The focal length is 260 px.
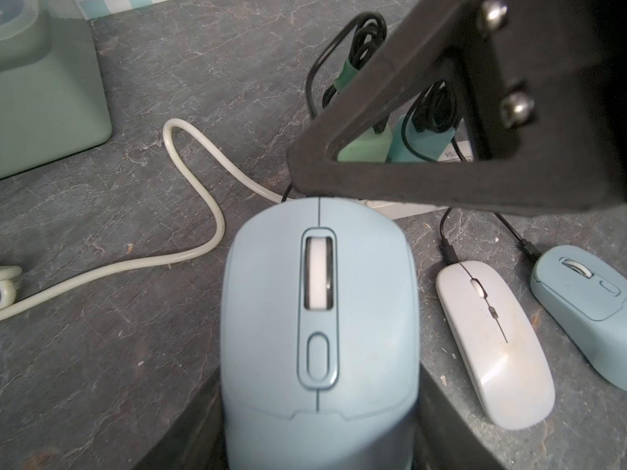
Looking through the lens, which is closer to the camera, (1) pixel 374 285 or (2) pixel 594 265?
(1) pixel 374 285

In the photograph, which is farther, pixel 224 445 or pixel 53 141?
pixel 53 141

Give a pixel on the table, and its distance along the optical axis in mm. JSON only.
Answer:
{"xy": [81, 366], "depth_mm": 195}

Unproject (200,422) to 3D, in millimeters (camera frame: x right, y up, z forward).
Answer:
(-29, -45, 69)

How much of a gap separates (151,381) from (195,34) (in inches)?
14.87

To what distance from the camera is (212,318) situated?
0.209 m

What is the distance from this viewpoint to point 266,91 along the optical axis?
0.305m

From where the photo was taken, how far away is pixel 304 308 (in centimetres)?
7.0

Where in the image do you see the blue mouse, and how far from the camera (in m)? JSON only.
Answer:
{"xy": [318, 326], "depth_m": 0.068}

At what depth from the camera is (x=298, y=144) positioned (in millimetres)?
80

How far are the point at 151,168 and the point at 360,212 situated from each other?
25.5 centimetres

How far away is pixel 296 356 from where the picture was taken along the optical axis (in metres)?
0.066

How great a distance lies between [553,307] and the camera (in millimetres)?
207

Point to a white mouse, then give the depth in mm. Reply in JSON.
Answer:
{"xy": [493, 345], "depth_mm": 183}

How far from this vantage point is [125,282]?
218 mm

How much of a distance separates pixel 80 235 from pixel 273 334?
0.825 ft

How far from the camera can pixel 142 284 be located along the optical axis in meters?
0.217

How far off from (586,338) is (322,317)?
24.4 cm

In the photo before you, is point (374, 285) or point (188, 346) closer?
point (374, 285)

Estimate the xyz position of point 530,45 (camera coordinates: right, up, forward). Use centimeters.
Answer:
(4.6, 3.7, 5.3)
